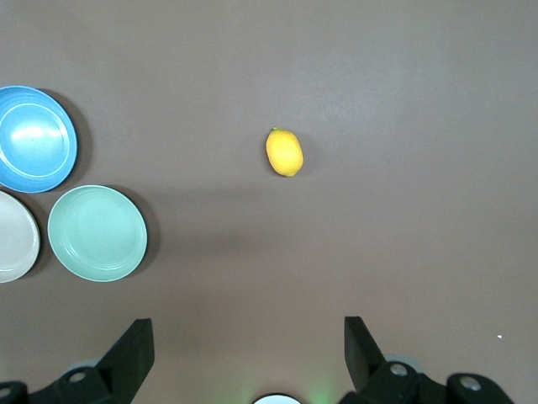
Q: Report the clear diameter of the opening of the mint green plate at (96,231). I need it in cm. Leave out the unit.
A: 18.2
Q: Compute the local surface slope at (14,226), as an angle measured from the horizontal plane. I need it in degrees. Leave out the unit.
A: 1
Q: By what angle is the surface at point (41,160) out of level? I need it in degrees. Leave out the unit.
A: 3
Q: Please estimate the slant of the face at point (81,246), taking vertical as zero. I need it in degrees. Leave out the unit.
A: 84
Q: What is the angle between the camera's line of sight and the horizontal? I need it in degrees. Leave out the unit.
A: 79
